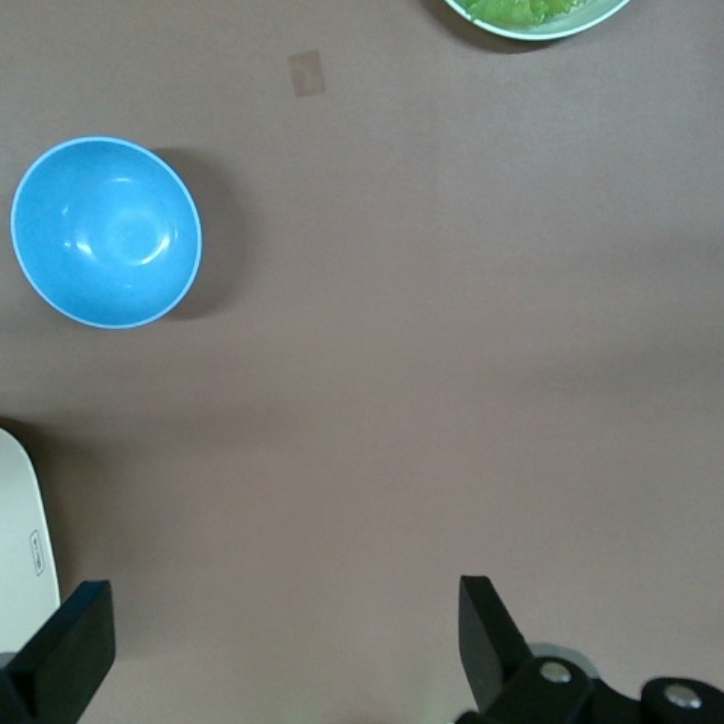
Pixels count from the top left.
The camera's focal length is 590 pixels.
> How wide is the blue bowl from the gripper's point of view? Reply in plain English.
I'd estimate 13 cm.
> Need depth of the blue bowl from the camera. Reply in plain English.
45 cm, roughly.
